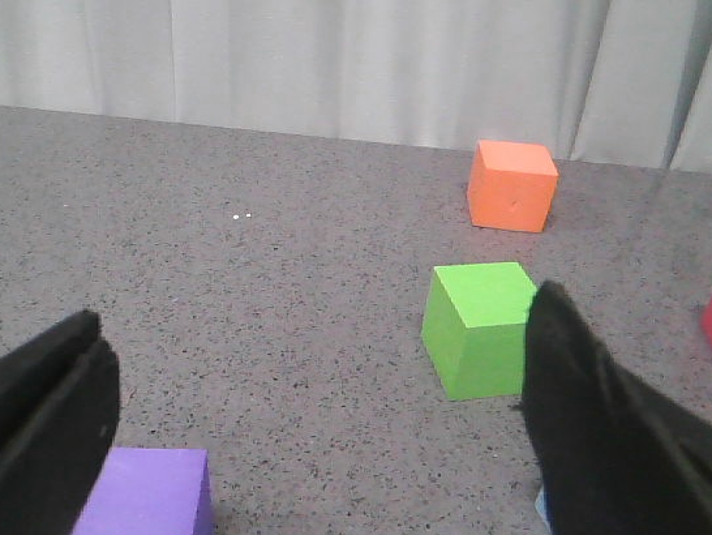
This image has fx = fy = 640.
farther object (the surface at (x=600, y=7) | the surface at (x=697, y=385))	The surface at (x=600, y=7)
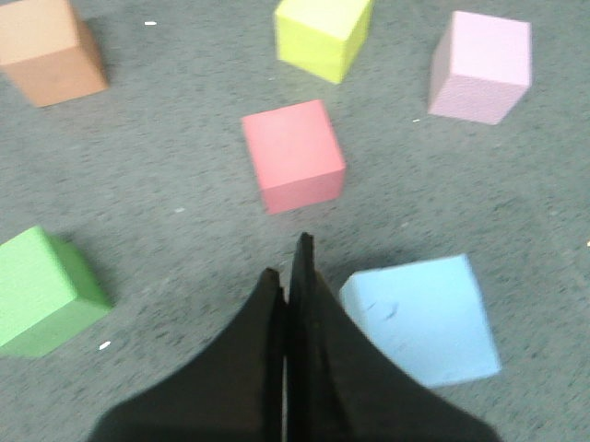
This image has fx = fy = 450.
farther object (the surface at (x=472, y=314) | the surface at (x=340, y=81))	The surface at (x=340, y=81)
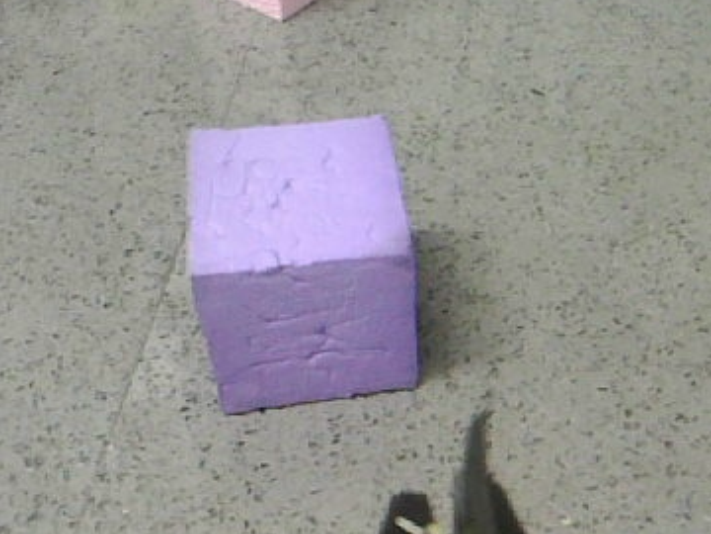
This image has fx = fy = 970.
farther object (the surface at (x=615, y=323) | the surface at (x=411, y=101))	The surface at (x=411, y=101)
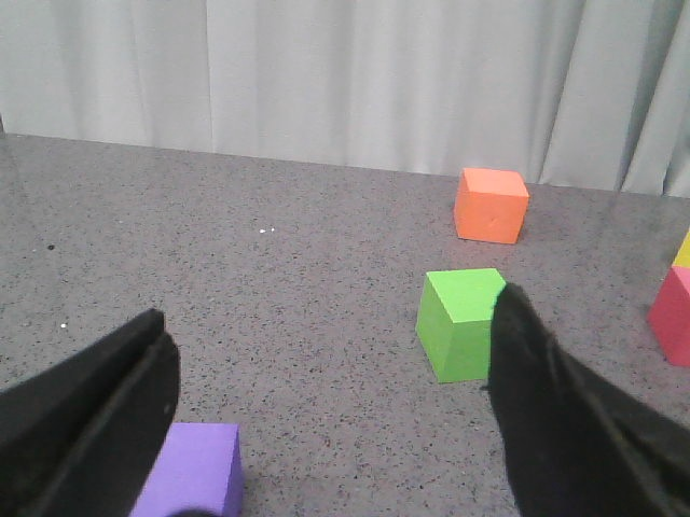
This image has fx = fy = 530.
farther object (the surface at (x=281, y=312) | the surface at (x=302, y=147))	The surface at (x=302, y=147)
